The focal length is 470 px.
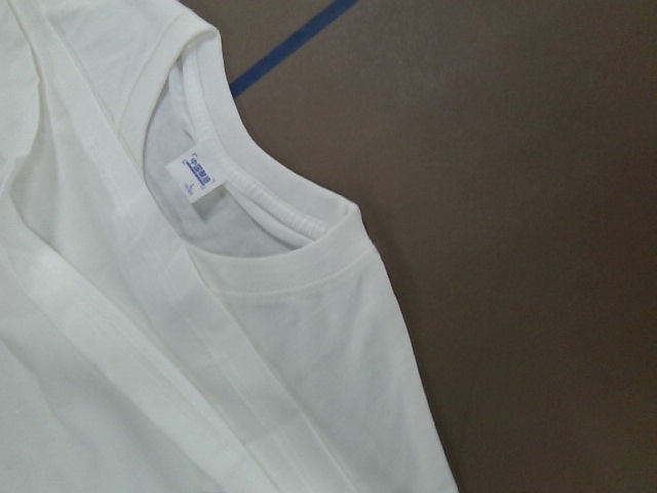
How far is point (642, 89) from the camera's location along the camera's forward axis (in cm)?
22.7

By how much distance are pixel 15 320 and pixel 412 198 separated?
26.9cm

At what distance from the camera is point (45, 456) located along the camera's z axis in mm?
297

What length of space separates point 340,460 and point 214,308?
10.7 cm

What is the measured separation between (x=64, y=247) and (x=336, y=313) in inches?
7.36

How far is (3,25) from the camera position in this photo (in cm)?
34.5

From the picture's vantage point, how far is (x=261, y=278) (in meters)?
0.267

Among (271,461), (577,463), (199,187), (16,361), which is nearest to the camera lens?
(577,463)

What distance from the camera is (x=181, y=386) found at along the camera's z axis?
274 mm

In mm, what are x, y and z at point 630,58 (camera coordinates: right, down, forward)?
(146, -91, 229)

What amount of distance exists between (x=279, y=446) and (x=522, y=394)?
12.7cm

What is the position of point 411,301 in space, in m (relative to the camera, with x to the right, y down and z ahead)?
(0.042, 0.029, 0.245)

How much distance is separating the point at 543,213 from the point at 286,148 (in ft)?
0.462

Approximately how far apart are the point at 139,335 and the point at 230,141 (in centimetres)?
12.8

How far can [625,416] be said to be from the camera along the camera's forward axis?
21.5 cm

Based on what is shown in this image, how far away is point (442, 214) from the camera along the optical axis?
0.805ft

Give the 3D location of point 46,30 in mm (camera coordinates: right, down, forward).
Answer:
(-199, -151, 332)

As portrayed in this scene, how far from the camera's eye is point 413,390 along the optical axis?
0.239m

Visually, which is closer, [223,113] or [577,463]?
[577,463]

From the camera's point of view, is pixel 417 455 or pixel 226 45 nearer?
pixel 417 455

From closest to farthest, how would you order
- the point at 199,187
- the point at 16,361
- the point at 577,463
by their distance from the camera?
the point at 577,463
the point at 199,187
the point at 16,361

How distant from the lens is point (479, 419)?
23.1 centimetres

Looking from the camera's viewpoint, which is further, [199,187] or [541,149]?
[199,187]
